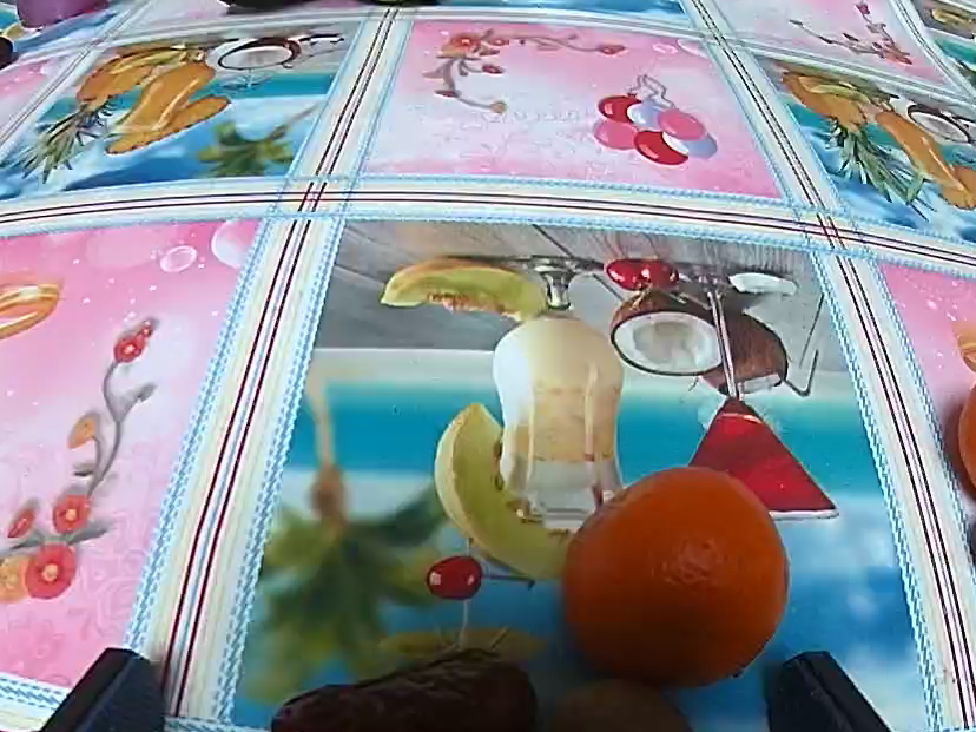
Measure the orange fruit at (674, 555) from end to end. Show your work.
Actual span ≈ 3.1 cm
Edges: (674, 468), (674, 684)
Apparent span = 684 - 468 = 216 px
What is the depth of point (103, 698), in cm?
9.0
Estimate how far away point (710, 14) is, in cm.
28.8
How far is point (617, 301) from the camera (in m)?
0.163
